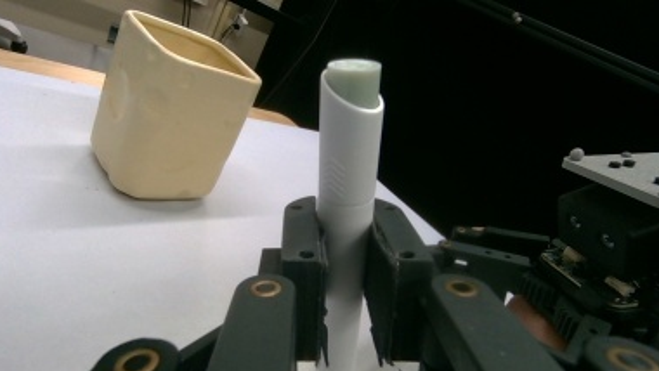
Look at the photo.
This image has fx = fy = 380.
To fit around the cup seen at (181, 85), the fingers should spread 9 cm.
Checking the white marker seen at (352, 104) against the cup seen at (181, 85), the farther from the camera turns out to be the cup.
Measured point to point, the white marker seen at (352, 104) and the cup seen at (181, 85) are 17 cm apart.
